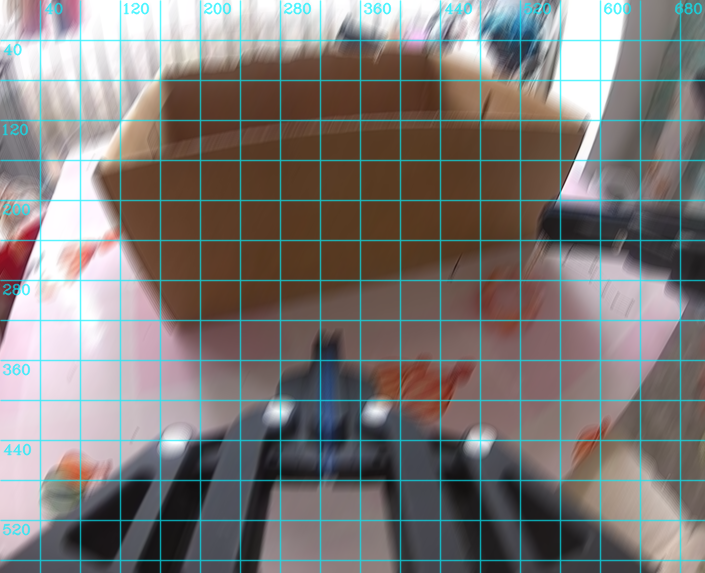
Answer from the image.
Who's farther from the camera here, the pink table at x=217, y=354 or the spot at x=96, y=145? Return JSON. {"estimate": "spot at x=96, y=145"}
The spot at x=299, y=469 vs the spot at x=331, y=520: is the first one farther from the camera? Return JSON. {"estimate": false}
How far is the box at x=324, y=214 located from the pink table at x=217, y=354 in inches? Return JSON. {"estimate_in": 3.9}
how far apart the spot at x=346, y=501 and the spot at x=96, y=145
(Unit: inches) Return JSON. {"estimate_in": 20.9}
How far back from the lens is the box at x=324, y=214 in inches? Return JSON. {"estimate_in": 6.0}
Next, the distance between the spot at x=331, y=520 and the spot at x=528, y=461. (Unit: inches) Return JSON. {"estimate_in": 4.1}
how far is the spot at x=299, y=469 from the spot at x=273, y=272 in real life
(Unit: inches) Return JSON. {"estimate_in": 4.7}
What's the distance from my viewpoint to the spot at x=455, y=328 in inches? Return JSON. {"estimate_in": 7.7}
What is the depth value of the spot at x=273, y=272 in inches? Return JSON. {"estimate_in": 6.8}
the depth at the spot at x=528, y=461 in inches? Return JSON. {"estimate_in": 5.6}
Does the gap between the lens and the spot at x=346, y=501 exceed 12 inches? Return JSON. {"estimate": false}
